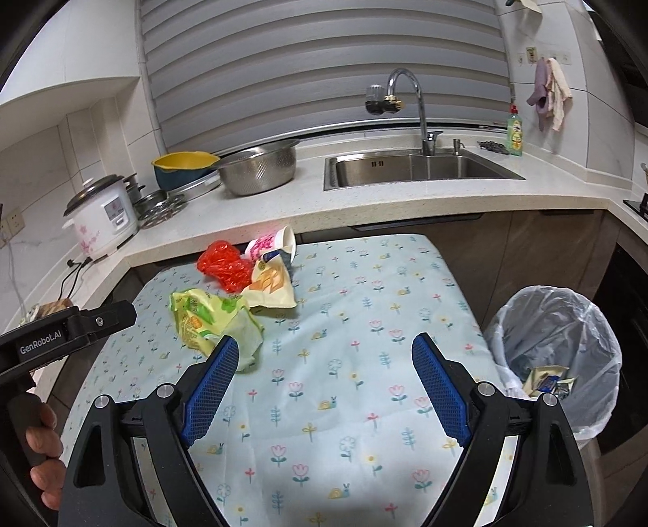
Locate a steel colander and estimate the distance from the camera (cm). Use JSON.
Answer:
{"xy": [259, 168], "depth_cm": 60.6}

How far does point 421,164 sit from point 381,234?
1.759 feet

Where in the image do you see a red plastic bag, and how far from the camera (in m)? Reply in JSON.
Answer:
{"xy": [225, 266], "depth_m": 0.414}

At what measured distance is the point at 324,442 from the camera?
0.202 meters

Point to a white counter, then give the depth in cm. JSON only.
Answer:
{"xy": [405, 203], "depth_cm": 45.9}

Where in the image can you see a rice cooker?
(103, 215)

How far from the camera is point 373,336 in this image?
0.978 feet

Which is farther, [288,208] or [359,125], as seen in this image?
[359,125]

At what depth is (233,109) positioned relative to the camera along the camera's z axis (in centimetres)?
83.6

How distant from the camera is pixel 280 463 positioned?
0.614 ft

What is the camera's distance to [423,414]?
0.204m

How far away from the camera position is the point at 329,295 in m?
0.374

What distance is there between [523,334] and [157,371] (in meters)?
0.622

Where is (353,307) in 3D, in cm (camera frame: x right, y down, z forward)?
(3.8, 4.8, 34.4)

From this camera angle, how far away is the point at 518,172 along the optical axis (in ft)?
1.800

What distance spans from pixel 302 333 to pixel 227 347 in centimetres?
22.6

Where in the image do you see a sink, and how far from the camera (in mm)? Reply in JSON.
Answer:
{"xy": [413, 168], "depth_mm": 864}

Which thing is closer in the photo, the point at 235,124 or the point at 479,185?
the point at 479,185

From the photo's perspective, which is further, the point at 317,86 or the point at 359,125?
the point at 359,125

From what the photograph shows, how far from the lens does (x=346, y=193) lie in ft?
1.731

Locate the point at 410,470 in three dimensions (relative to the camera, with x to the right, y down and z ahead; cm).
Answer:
(7.5, 17.5, 16.1)

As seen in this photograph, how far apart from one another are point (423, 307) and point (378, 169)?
71.5 cm

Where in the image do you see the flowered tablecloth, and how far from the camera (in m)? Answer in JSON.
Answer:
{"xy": [365, 324], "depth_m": 0.316}
